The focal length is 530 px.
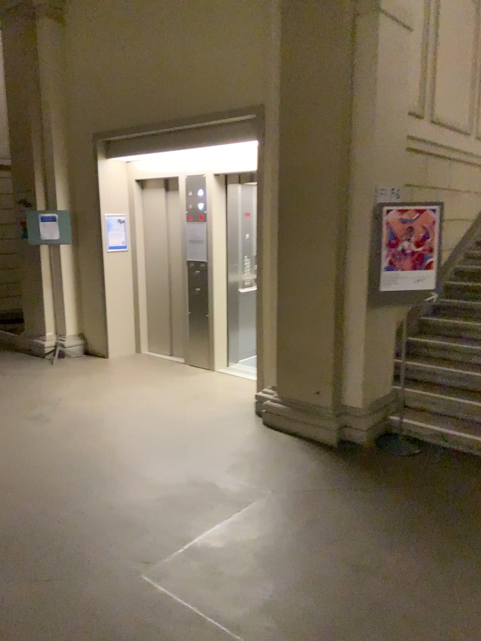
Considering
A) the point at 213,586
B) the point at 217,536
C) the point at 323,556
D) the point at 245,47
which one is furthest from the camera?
the point at 245,47

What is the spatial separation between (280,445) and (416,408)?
1220 mm

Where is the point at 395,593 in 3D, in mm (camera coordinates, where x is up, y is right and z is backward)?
(-1284, 716, -2434)

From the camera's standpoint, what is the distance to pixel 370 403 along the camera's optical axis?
13.9 ft

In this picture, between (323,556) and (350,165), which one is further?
(350,165)

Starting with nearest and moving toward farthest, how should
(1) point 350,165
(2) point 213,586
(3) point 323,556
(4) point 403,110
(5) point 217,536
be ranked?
1. (2) point 213,586
2. (3) point 323,556
3. (5) point 217,536
4. (1) point 350,165
5. (4) point 403,110

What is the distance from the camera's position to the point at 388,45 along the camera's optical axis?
3.79 meters

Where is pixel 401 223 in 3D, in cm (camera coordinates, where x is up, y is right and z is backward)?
(64, 114, -375)

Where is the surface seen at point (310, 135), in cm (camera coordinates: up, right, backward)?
(131, 52, -390)

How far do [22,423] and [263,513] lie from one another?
7.77 feet

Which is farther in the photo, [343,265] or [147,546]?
[343,265]

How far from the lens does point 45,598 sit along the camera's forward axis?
7.90 feet

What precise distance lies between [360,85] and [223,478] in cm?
285

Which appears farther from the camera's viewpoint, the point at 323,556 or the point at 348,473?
the point at 348,473

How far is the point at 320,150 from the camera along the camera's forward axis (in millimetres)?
3854

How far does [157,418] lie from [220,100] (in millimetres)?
2932

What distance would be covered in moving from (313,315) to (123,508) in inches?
76.6

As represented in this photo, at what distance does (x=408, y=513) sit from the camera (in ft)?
10.1

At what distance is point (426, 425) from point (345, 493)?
116 centimetres

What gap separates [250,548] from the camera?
278cm

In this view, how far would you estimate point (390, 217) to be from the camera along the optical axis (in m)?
3.75

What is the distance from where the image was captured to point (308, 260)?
4.06 m

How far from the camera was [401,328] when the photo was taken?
4500mm
